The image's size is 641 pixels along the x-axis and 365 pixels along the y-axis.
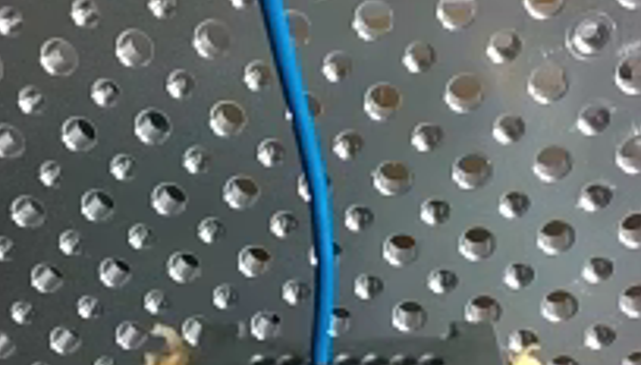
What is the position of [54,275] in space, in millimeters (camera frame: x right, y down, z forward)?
(-76, 26, 269)

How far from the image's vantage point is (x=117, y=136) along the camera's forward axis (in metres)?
0.25

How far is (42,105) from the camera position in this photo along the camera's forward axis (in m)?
0.25

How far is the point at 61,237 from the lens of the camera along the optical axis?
0.26m

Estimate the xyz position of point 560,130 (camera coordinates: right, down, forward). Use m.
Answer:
(0.059, -0.013, 0.234)

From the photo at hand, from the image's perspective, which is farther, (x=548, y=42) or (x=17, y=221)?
(x=17, y=221)

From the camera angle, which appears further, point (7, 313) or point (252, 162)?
point (7, 313)

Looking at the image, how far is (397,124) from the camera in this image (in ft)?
0.78

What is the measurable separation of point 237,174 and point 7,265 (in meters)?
0.07

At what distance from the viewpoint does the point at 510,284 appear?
0.25 meters

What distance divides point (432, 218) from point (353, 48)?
1.94 inches

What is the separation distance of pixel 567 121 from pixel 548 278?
4.3 cm

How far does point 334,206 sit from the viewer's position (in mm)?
248

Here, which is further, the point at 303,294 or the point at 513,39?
the point at 303,294

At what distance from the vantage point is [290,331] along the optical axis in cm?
26.3

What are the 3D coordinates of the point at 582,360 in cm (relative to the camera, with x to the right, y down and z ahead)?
(7.2, 4.8, 25.5)

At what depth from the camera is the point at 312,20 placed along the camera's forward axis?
0.23 meters

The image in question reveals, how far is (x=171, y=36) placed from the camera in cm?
23.8

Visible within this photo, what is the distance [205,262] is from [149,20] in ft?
0.22

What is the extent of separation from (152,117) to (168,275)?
1.73 inches

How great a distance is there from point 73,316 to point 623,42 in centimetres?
16.4
